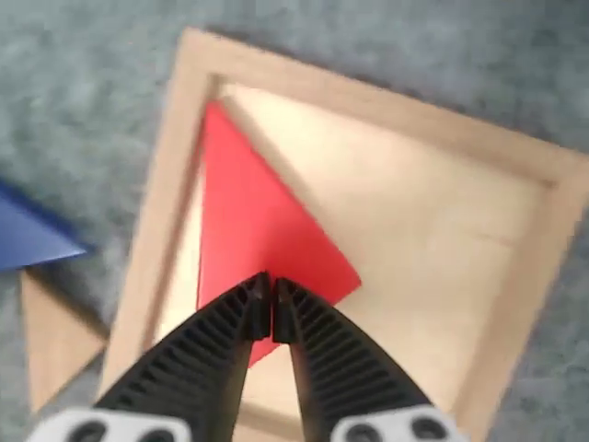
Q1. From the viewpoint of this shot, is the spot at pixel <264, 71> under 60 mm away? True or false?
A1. False

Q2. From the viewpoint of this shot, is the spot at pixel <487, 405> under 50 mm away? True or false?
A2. False

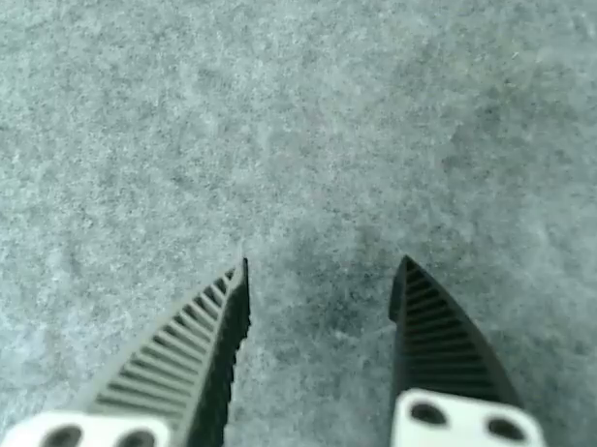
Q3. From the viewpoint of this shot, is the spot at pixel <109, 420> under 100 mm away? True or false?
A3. True

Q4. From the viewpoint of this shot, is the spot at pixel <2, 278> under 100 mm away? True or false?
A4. False

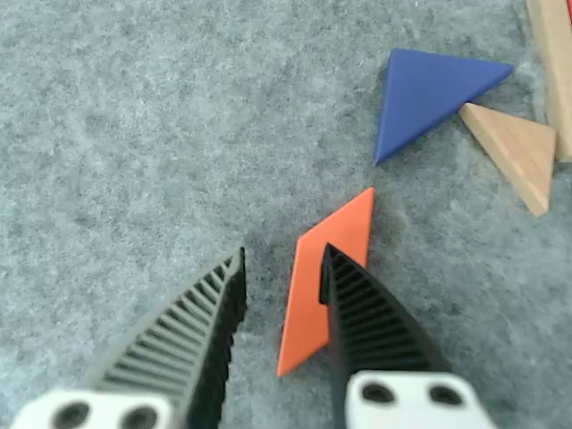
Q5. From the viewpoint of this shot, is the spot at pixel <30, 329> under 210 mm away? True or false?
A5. True

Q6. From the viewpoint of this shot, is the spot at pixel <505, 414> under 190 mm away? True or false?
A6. True

